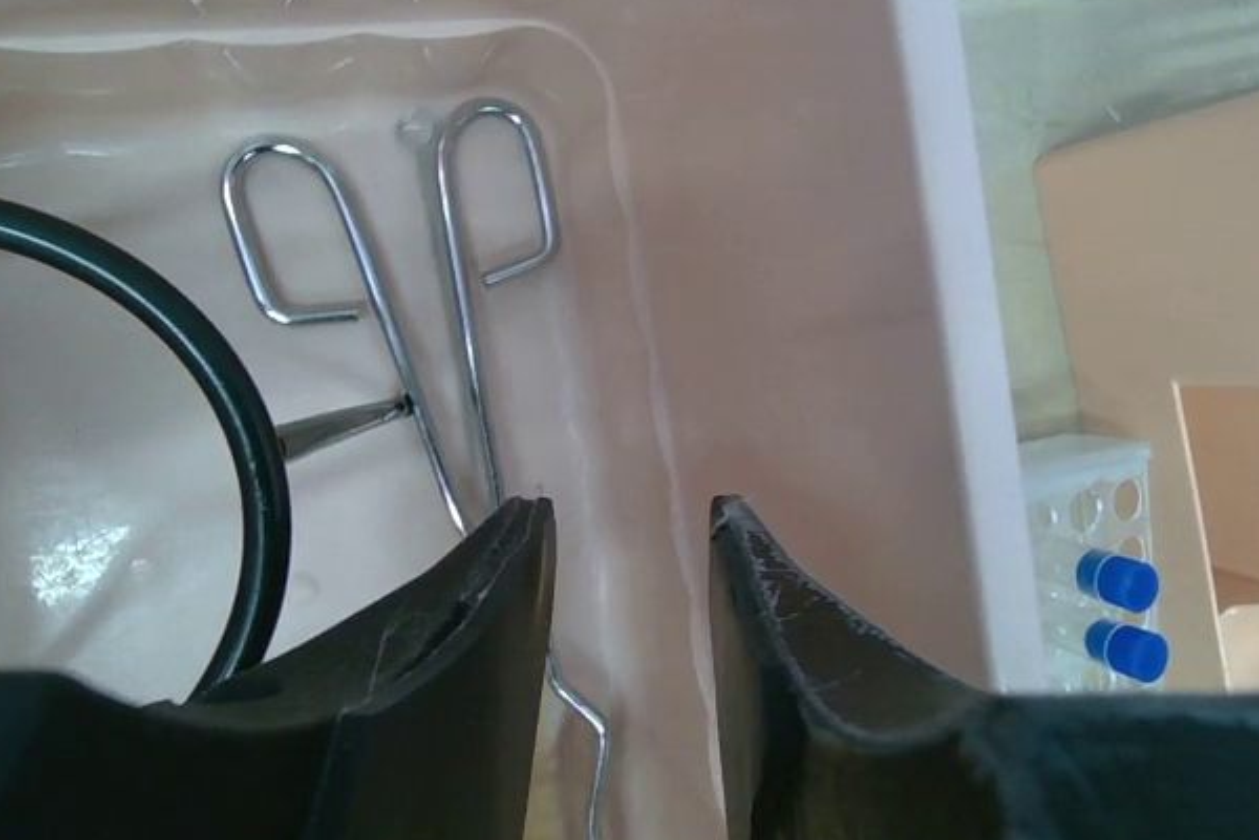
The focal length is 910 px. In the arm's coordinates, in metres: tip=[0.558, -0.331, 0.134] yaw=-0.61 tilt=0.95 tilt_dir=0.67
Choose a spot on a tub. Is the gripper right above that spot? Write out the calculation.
Tub: at (66, 17)
Spot straight below the gripper: (502, 476)
Offset right in the image ≈ -0.098 m
Offset up in the image ≈ 0.097 m
Image right, in the arm's axes = (cos(yaw), sin(yaw)) = (cos(-0.61), sin(-0.61)) = (0.820, -0.573)
Image up, in the arm's axes = (-sin(yaw), cos(yaw)) = (0.573, 0.820)
Move = offset right · image right + offset up · image up = -0.098 · (0.820, -0.573) + 0.097 · (0.573, 0.820) = (-0.025, 0.136) m
Goal = tip + move = (0.558, -0.331) + (-0.025, 0.136) = (0.533, -0.195) m
Distance to move = √((-0.025)² + 0.136²) = 0.138 m
Lined up (within 0.02 m)? 0.138 ≥ 0.02, so no
